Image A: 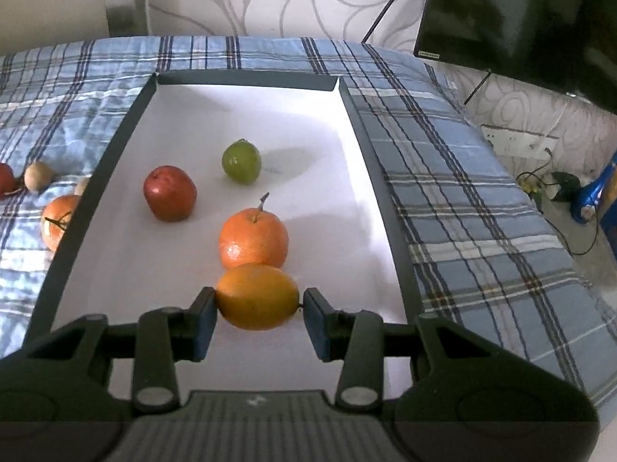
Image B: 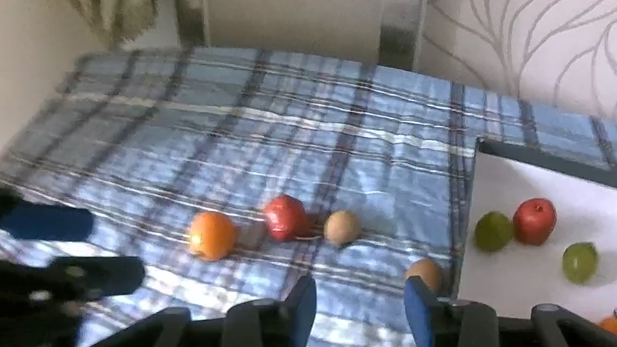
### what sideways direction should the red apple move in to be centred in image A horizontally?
right

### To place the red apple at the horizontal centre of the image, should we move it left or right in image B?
left

